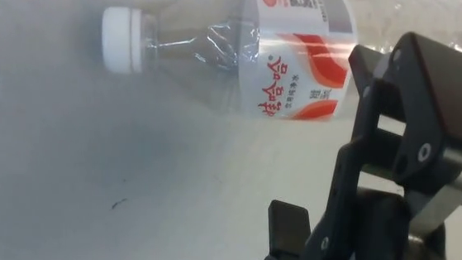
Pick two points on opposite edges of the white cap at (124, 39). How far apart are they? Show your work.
True span: about 1.8 cm
Edge pixels: (102, 40), (140, 39)
Span in the image = sqrt((140 - 102)^2 + (40 - 39)^2) = 38 px
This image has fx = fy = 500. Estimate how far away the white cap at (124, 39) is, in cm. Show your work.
Distance = focal length * true span / span in the image = 500 * 1.8 / 38 = 23.7 cm
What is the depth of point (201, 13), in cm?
28.2
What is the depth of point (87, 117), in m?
0.324
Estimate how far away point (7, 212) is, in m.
0.378
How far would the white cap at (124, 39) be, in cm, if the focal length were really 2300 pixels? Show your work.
Distance = focal length * true span / span in the image = 2300 * 1.8 / 38 = 108.9 cm
